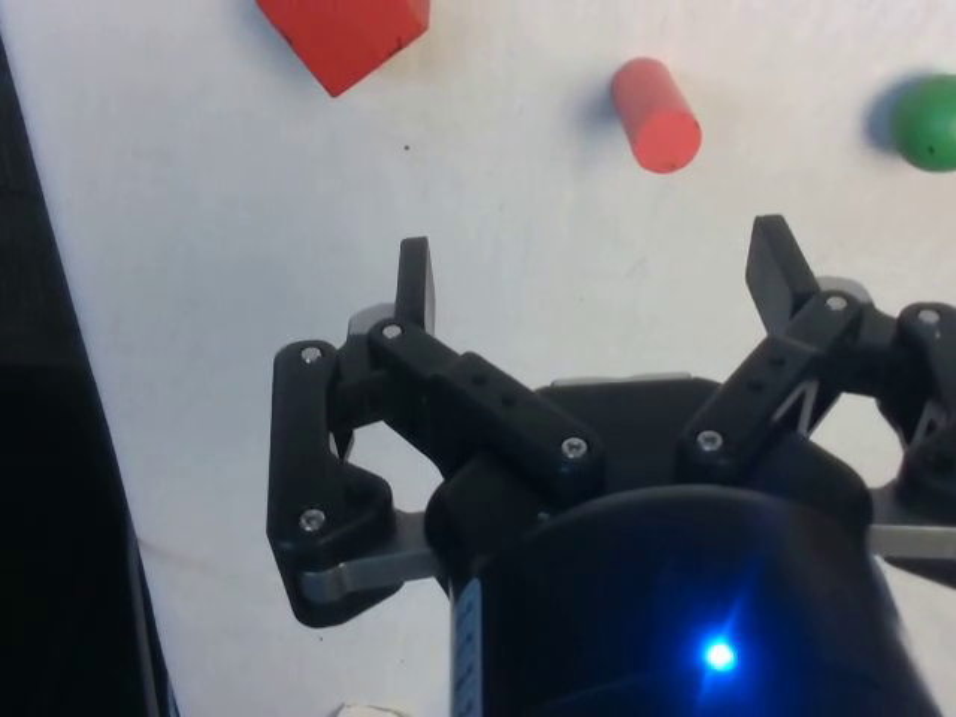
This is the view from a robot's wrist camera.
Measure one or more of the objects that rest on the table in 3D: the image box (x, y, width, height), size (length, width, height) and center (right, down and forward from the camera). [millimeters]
1. red cylinder: [612, 58, 90, 115]; [31, 27, 61]; [77, -110, 402] mm

